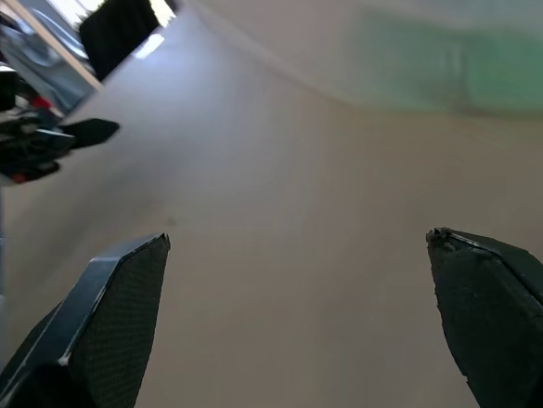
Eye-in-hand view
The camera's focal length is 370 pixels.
0.04 m: is the point at (x=497, y=276) farther than that from the camera? Reply YES or NO.
Answer:
YES.
distance from camera to the point at (x=97, y=322) (meters)?
Answer:
0.061 m.
In this picture, how far from the camera is the point at (x=64, y=152) (meters)?
Answer:
0.368 m.
